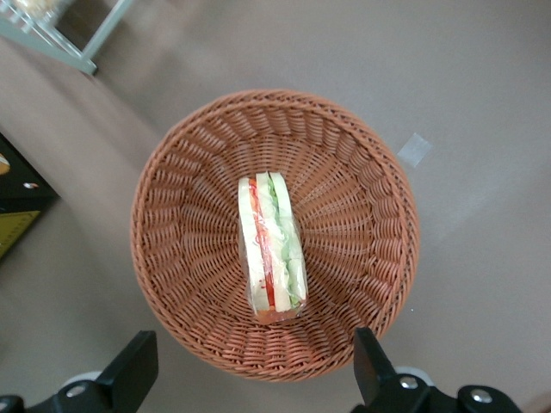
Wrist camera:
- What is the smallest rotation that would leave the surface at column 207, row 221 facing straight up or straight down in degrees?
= 6
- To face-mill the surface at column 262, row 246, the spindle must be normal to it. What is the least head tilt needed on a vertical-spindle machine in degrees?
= 39
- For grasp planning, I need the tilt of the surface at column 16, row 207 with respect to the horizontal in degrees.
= 88
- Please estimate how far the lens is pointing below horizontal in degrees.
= 81
